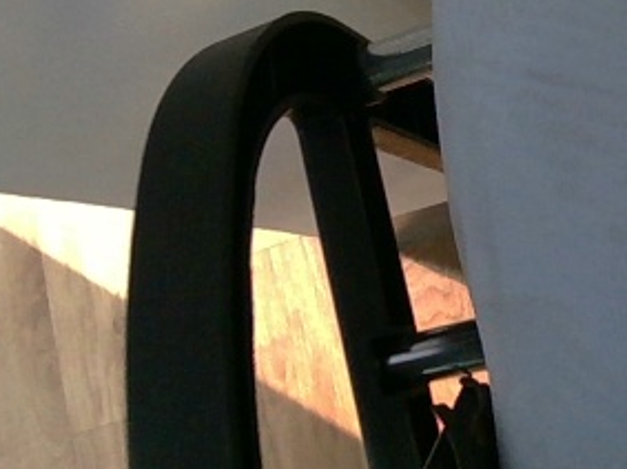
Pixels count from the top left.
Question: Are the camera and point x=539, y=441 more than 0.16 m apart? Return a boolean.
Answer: False

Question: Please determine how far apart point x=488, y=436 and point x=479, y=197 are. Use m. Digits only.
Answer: 0.022

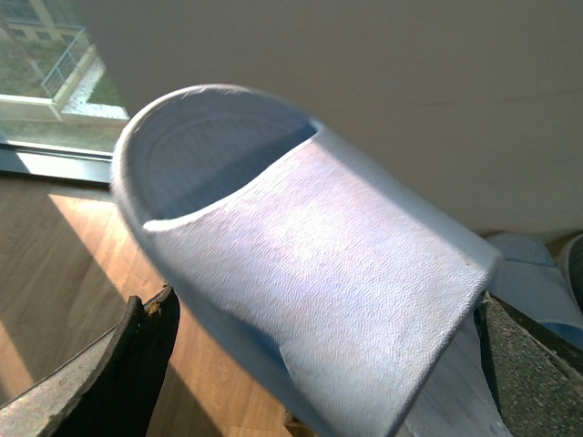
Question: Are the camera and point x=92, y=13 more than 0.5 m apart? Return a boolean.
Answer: False

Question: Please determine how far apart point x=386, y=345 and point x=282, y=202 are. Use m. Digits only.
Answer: 0.055

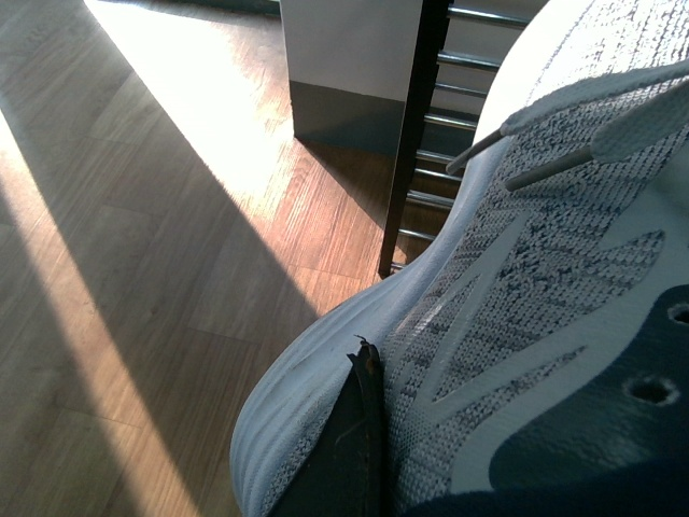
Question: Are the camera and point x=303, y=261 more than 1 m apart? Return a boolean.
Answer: False

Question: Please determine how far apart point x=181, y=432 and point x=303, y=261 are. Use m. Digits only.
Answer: 0.281

